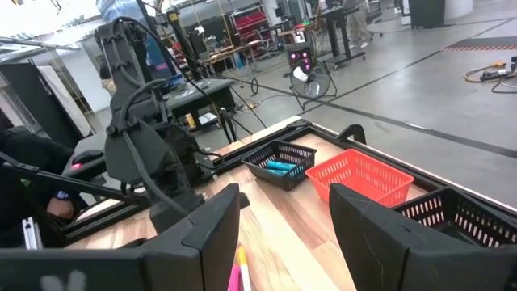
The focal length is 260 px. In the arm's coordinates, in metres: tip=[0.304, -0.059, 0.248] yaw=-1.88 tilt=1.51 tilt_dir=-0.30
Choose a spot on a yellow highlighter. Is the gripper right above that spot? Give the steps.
Yellow highlighter: pixel (243, 274)
Where the gripper would land: below the image
Offset right in the image ≈ -0.105 m
Offset up in the image ≈ 0.192 m
Image right, in the arm's axes = (cos(yaw), sin(yaw)) = (cos(-1.88), sin(-1.88)) = (-0.304, -0.953)
Image up, in the arm's axes = (-sin(yaw), cos(yaw)) = (0.953, -0.304)
Move = offset right × image right + offset up × image up = -0.105 × (-0.304, -0.953) + 0.192 × (0.953, -0.304) = (0.215, 0.042) m
Goal = tip + move = (0.304, -0.059) + (0.215, 0.042) = (0.519, -0.017) m
Distance to move = √(0.215² + 0.042²) = 0.219 m
Lined up (within 0.02 m)? 0.219 ≥ 0.02, so no
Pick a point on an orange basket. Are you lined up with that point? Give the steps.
Orange basket: pixel (352, 169)
Where the gripper would land: below the image
Offset right in the image ≈ 0.120 m
Offset up in the image ≈ 0.365 m
Image right, in the arm's axes = (cos(yaw), sin(yaw)) = (cos(-1.88), sin(-1.88)) = (-0.304, -0.953)
Image up, in the arm's axes = (-sin(yaw), cos(yaw)) = (0.953, -0.304)
Move = offset right × image right + offset up × image up = 0.120 × (-0.304, -0.953) + 0.365 × (0.953, -0.304) = (0.311, -0.225) m
Goal = tip + move = (0.304, -0.059) + (0.311, -0.225) = (0.615, -0.284) m
Distance to move = √(0.311² + (-0.225)²) = 0.384 m
Lined up (within 0.02 m)? 0.384 ≥ 0.02, so no
